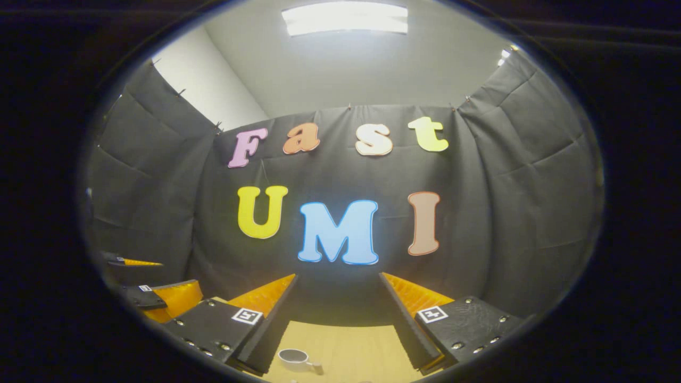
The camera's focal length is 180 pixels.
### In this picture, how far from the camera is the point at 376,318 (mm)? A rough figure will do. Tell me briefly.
592mm from the camera.

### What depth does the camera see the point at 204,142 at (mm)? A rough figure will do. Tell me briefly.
It's roughly 1020mm from the lens.

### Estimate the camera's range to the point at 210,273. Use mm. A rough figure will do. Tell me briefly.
Approximately 803mm.

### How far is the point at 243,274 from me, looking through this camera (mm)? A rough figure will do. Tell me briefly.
About 757mm from the camera.

